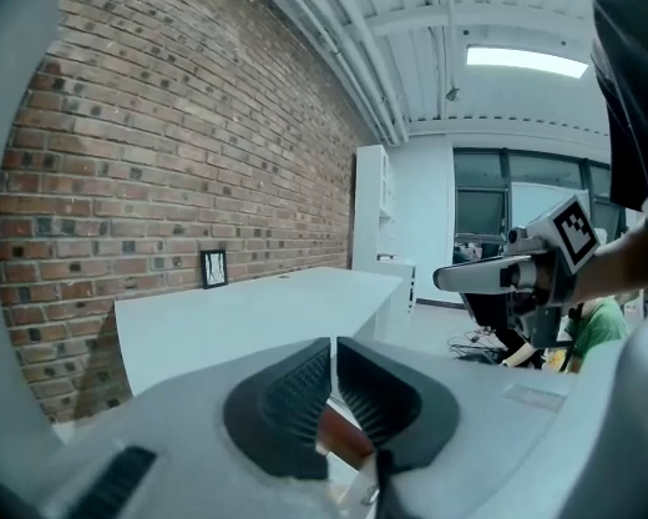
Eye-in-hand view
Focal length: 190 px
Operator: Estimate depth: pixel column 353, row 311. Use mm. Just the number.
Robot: 604
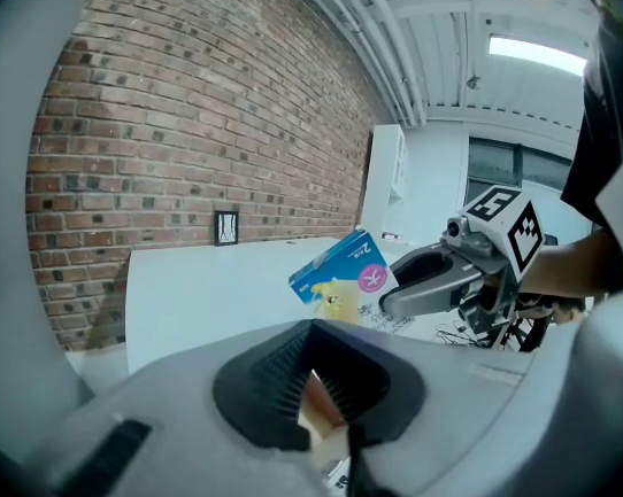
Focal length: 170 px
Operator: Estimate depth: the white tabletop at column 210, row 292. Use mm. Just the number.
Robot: 379
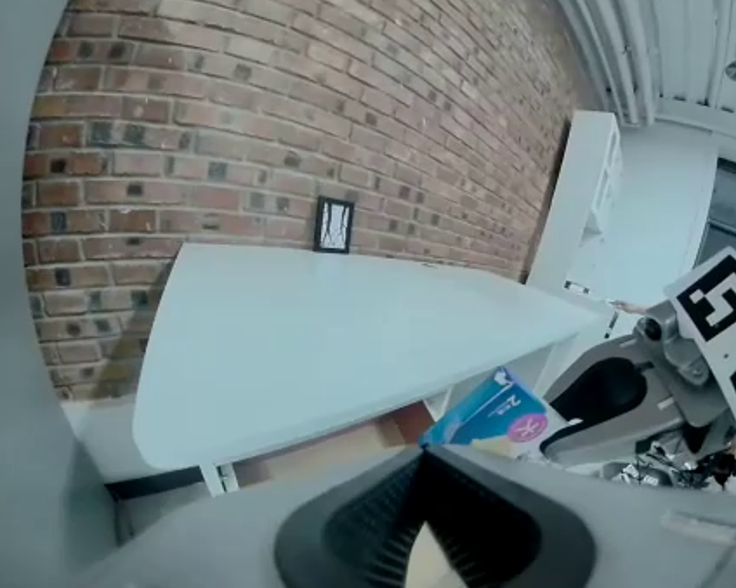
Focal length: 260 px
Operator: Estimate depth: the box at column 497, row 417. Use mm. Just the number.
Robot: 145
